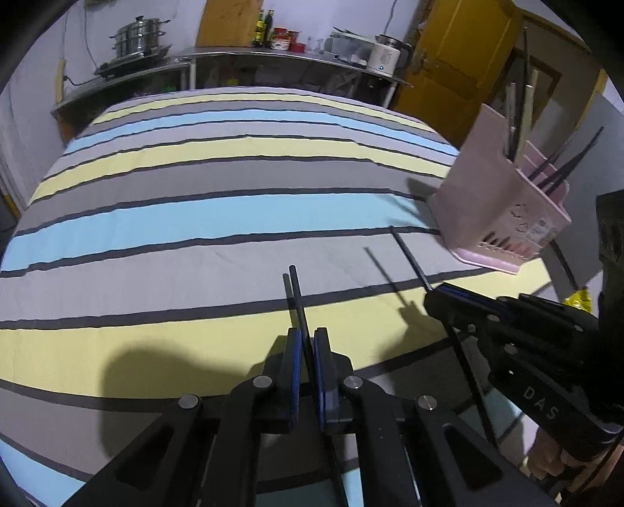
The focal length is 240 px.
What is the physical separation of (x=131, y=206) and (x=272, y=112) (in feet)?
0.807

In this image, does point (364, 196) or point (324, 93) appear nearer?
point (364, 196)

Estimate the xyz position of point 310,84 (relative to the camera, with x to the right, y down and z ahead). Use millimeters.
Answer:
(7, -1153, 1134)

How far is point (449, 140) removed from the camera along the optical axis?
57.49 inches

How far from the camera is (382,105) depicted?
3.506 ft

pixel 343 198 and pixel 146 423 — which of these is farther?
pixel 343 198

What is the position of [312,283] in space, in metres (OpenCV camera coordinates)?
(0.002, 0.007, 0.156)

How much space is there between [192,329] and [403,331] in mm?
133

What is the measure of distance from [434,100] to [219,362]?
1.775 m

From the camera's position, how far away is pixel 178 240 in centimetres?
15.1

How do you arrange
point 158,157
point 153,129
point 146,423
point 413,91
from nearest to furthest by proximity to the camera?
point 146,423, point 158,157, point 153,129, point 413,91

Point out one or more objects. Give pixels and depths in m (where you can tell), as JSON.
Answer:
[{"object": "steamer pot", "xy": [136, 35]}, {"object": "black chopstick", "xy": [298, 296], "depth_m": 0.143}, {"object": "steel counter", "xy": [272, 54]}, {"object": "basket", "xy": [503, 218], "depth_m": 0.158}, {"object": "striped cloth", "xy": [194, 218], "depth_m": 0.163}, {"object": "yellow door", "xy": [460, 66]}]

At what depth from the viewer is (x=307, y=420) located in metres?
0.110

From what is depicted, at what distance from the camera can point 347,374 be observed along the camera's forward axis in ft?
0.286

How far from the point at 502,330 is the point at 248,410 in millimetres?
117

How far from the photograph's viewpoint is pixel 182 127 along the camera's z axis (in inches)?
9.26

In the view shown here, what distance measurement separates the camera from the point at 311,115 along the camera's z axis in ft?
1.020

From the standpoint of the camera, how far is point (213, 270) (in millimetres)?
145
